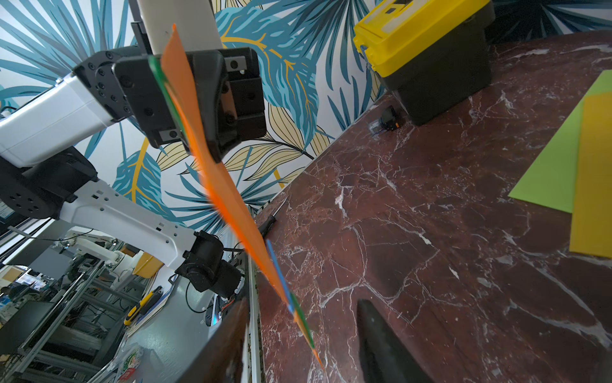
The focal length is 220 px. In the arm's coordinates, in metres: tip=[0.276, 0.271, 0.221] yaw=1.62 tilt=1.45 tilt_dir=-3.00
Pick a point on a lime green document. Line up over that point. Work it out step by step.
Lime green document: at (545, 186)
Going straight down, the gripper lands: below the picture
Gap right in the picture ≈ 0.204 m
Gap up in the picture ≈ 0.158 m
Picture right, in the arm's axes = (cos(yaw), sin(yaw)) = (cos(1.62), sin(1.62)) = (-0.049, 0.999)
Picture up, in the arm's axes = (-sin(yaw), cos(yaw)) = (-0.999, -0.049)
Move = gap right * picture right + gap up * picture up = 0.204 * (-0.049, 0.999) + 0.158 * (-0.999, -0.049) = (-0.168, 0.196) m
Target = tip + move = (0.276, 0.271) + (-0.168, 0.196) = (0.108, 0.467) m
Distance to move = sqrt((-0.168)^2 + 0.196^2) = 0.258 m
Lined up to begin with (within 0.02 m)? 0.258 >= 0.02, so no
